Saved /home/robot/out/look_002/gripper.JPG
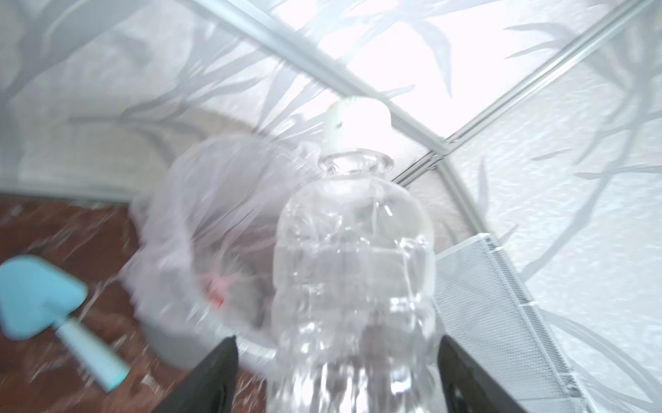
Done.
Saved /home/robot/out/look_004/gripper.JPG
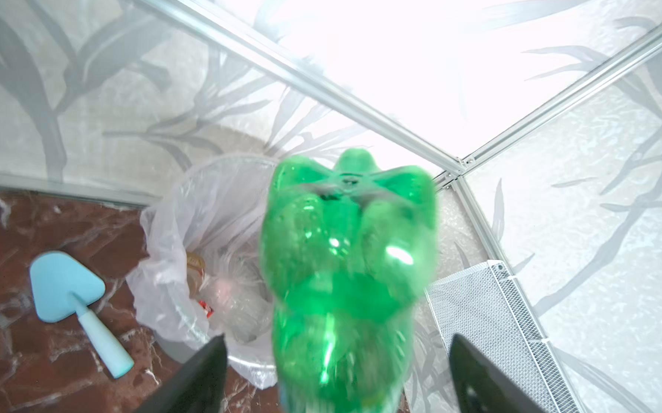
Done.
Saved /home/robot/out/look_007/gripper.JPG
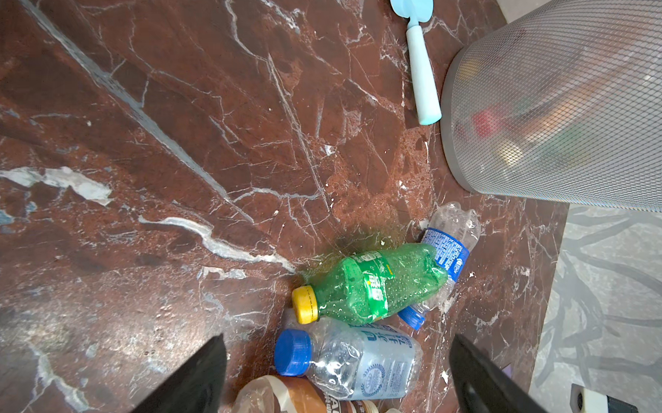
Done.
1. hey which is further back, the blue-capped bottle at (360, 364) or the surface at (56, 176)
the blue-capped bottle at (360, 364)
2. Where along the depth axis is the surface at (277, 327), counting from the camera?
around 23.5 centimetres
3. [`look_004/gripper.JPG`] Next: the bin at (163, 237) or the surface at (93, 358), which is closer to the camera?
the bin at (163, 237)
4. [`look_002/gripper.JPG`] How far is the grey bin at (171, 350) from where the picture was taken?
around 39.1 centimetres
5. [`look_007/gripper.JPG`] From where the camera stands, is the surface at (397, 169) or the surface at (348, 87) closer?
the surface at (348, 87)
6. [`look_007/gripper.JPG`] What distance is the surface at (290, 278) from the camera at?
around 23.9 centimetres
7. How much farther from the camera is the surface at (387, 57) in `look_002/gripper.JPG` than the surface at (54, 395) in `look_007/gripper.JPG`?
28.0 centimetres
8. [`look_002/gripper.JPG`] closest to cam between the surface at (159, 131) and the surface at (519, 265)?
the surface at (159, 131)
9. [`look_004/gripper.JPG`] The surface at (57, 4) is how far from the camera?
around 27.7 centimetres
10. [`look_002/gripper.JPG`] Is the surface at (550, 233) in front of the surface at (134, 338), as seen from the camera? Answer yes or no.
no
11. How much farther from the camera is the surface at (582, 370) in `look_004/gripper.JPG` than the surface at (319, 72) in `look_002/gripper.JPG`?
10.0 centimetres
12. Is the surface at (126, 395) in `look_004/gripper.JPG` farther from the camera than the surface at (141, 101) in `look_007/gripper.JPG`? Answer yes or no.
yes
